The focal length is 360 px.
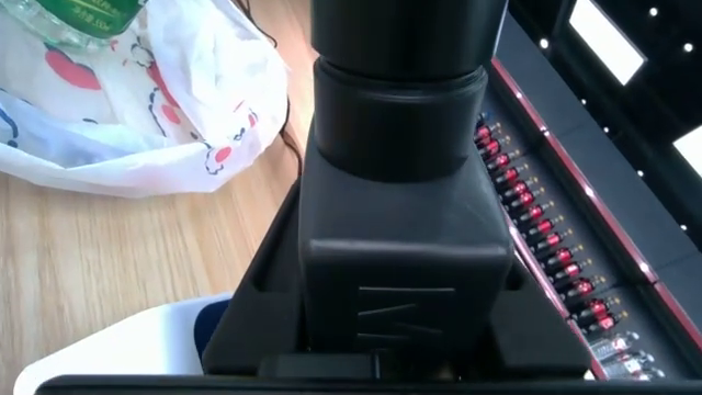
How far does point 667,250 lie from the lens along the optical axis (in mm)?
1585

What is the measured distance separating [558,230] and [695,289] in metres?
0.57

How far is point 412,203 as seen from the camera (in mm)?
68

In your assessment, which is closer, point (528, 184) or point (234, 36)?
point (234, 36)

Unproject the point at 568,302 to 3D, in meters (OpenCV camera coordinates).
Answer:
(0.984, 0.460, 1.578)

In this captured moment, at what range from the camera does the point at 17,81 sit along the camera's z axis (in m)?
0.17

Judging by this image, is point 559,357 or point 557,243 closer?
point 559,357

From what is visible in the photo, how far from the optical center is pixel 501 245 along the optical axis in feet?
0.20

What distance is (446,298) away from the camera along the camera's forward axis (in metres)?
0.07

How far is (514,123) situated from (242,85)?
72.96 inches

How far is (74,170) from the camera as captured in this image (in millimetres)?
143

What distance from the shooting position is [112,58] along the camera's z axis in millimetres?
226

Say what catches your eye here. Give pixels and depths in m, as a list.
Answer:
- white scan box (111, 351): 0.115 m
- dark handheld barcode scanner (395, 219): 0.065 m

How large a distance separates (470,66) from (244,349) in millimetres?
66

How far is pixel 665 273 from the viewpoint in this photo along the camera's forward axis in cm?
155.7

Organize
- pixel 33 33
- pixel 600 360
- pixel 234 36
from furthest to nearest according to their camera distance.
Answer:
pixel 600 360, pixel 234 36, pixel 33 33

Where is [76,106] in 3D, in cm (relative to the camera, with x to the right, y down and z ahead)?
(-14.4, -4.9, 18.9)

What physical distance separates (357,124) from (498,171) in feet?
6.32
